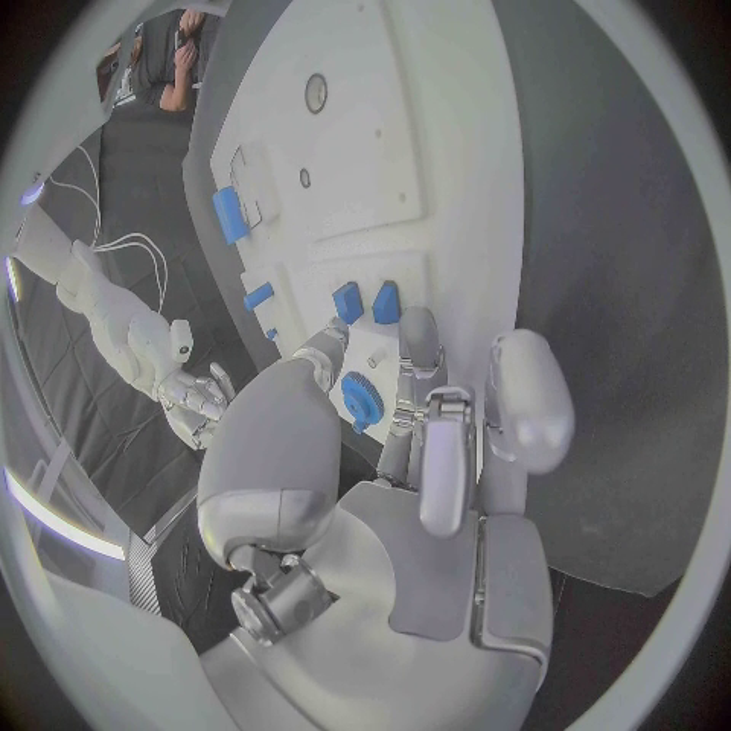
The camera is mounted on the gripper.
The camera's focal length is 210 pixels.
the spot at pixel column 465, row 159 depth value ... 7.0 cm.
range to the spot at pixel column 347, row 162 ... 10.1 cm.
lens-to-spot at pixel column 252, row 233 distance ... 23.2 cm.
depth of the spot at pixel column 203, row 287 ... 90.1 cm.
